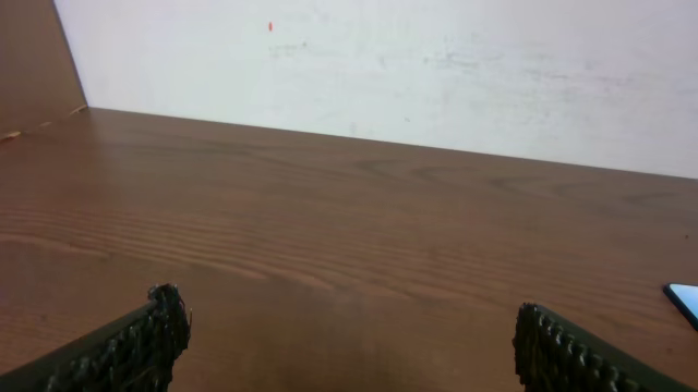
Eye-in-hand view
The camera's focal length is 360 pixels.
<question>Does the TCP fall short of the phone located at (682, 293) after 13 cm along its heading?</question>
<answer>yes</answer>
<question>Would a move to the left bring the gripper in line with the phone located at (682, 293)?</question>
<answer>no</answer>
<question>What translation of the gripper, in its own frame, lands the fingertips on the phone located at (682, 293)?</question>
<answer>right by 32.3 cm; down by 16.4 cm; forward by 19.6 cm</answer>
